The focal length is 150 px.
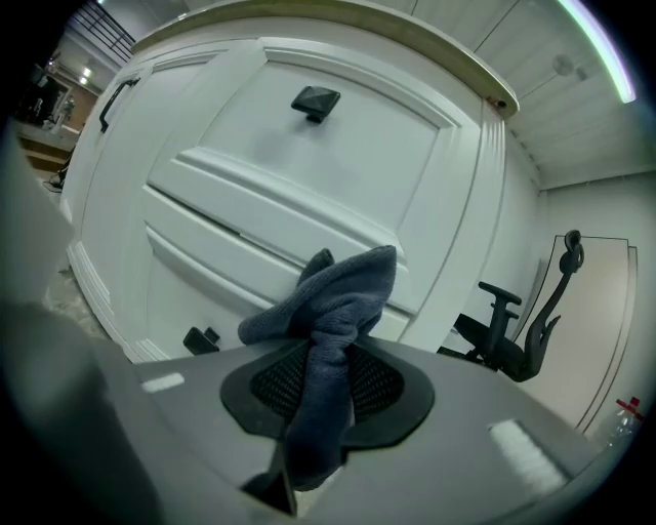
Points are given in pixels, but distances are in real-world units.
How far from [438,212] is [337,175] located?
8.4cm

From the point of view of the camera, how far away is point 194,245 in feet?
0.313

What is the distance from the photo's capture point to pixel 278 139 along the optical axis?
9.6cm

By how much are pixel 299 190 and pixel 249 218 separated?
4.0 centimetres

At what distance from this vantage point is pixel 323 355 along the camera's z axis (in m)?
0.086

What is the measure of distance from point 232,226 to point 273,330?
0.260 ft

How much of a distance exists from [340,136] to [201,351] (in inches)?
7.94

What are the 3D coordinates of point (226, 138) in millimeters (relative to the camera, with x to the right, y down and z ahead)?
(-85, -97, 91)

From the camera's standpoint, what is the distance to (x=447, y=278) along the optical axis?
113 mm

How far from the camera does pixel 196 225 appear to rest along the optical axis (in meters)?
0.094

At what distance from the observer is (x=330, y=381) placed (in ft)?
0.269

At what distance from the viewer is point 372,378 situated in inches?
2.68

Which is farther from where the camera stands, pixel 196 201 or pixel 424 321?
pixel 424 321

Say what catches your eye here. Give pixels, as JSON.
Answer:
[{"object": "strip light", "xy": [600, 52]}]

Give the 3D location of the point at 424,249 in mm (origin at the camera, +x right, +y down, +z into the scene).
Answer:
(73, -7, 109)

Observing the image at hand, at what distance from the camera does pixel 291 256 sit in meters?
0.103
